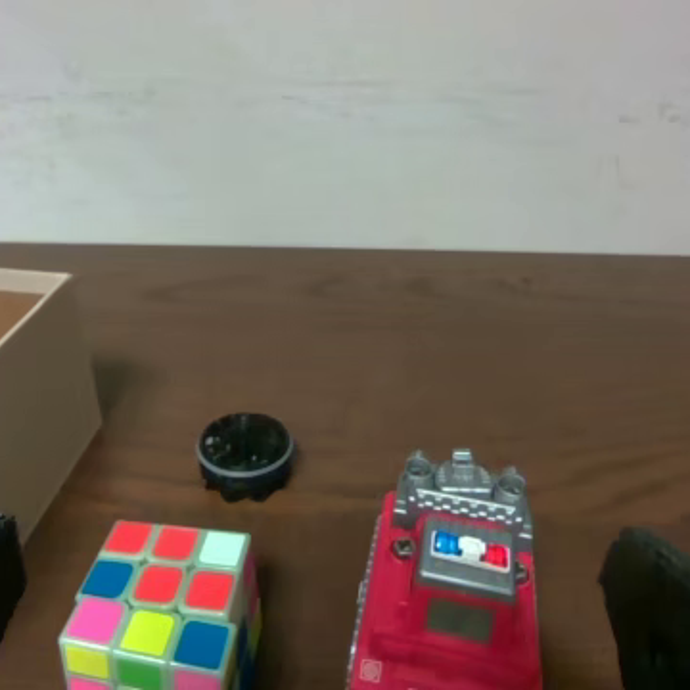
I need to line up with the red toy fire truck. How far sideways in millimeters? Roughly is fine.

Right 47 mm

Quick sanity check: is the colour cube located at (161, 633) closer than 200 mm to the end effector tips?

Yes

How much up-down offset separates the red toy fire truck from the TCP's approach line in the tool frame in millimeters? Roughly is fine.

Down 101 mm

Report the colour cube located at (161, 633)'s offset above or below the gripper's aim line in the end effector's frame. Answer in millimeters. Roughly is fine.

Down 100 mm

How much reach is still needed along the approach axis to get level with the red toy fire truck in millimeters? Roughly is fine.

80 mm

